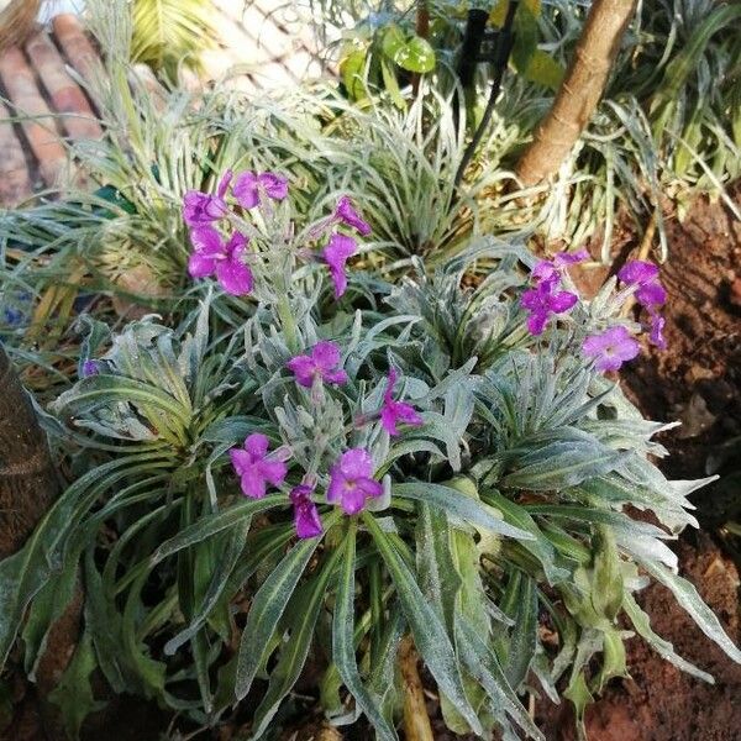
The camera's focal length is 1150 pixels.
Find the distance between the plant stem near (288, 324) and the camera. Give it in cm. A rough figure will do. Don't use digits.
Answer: Forty-nine centimetres.
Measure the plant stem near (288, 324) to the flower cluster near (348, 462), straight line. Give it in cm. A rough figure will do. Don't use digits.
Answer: Ten centimetres.
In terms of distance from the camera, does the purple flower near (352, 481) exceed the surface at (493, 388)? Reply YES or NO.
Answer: NO.
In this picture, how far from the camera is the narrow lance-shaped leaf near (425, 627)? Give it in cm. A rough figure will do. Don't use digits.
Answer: Forty-six centimetres.
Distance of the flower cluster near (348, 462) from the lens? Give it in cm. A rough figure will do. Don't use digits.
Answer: Forty-one centimetres.
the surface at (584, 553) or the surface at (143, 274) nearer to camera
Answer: The surface at (584, 553).
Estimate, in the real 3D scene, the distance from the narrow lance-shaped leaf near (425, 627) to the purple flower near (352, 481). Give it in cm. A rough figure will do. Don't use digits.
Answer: Nine centimetres.
